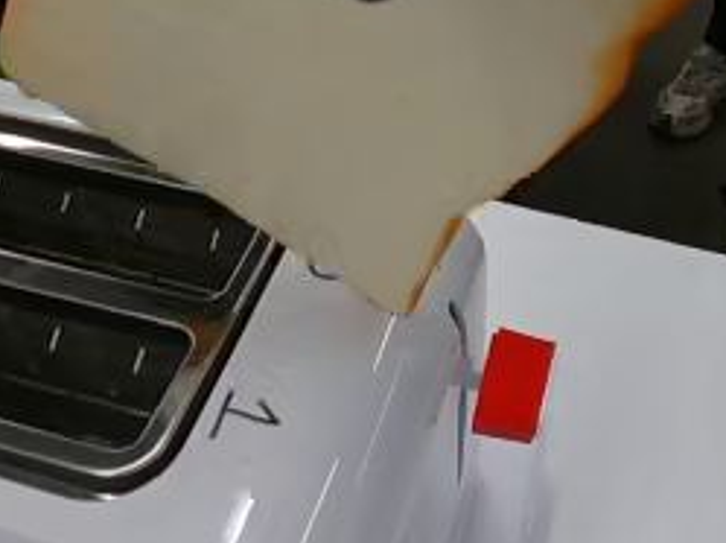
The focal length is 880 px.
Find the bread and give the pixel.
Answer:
(348,100)

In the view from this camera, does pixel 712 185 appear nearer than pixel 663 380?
No

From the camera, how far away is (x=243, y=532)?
193 mm

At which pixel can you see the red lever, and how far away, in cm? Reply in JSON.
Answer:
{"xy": [511, 383], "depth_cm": 26.2}

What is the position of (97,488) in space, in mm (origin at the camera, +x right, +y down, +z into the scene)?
(-59, 49, 201)

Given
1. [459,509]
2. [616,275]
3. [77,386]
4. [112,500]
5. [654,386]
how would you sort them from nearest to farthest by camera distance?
1. [112,500]
2. [77,386]
3. [459,509]
4. [654,386]
5. [616,275]

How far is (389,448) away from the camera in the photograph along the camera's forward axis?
0.716ft

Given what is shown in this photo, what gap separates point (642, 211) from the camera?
172.4 cm

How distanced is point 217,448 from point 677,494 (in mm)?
316

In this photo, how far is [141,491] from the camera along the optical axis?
200 mm

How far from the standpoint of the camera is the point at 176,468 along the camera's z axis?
20.3cm

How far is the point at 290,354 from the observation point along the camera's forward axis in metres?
0.222

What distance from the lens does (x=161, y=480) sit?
0.661 feet

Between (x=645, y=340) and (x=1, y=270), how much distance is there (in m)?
0.370

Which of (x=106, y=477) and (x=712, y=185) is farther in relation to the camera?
(x=712, y=185)

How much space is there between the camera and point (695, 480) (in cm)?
44.9

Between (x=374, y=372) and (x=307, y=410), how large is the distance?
21mm

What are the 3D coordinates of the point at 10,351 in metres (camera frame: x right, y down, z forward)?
(-0.102, 0.023, 0.262)

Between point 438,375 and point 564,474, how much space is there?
0.795 ft
